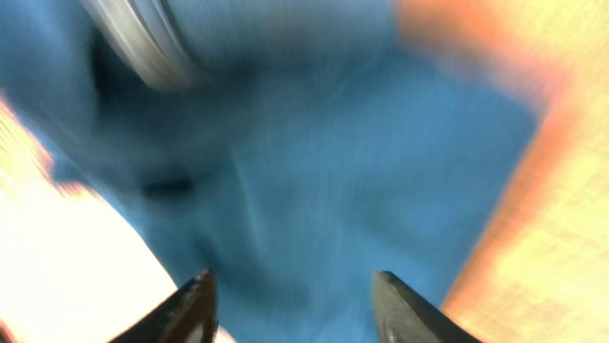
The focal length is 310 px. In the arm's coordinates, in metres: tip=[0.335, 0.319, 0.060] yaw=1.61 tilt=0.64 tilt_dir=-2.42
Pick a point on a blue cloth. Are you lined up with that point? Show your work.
Blue cloth: pixel (303, 175)
Where the gripper would land if it went straight down: (360, 246)
Offset right in the image ≈ -0.031 m
Offset up in the image ≈ 0.036 m
Image right, in the arm's axes = (cos(yaw), sin(yaw)) = (cos(1.61), sin(1.61)) = (-0.039, 0.999)
Image up, in the arm's axes = (-sin(yaw), cos(yaw)) = (-0.999, -0.039)
Move = offset right × image right + offset up × image up = -0.031 × (-0.039, 0.999) + 0.036 × (-0.999, -0.039) = (-0.035, -0.032) m
New position = tip + move = (0.335, 0.319) + (-0.035, -0.032) = (0.300, 0.287) m
Distance to move = √((-0.035)² + (-0.032)²) = 0.047 m
Lined up (within 0.02 m)? 0.047 ≥ 0.02, so no
